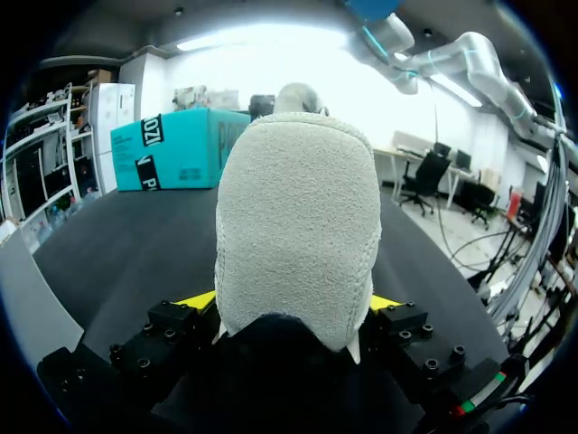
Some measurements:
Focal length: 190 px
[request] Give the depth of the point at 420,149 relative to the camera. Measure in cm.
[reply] 284.6 centimeters
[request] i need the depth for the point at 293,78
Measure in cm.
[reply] 238.6 centimeters
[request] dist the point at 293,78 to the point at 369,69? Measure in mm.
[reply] 1330 millimeters
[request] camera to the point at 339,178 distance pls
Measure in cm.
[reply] 6.0 centimeters
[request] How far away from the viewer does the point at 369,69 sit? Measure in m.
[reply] 2.227 meters
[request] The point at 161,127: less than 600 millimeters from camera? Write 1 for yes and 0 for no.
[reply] 1
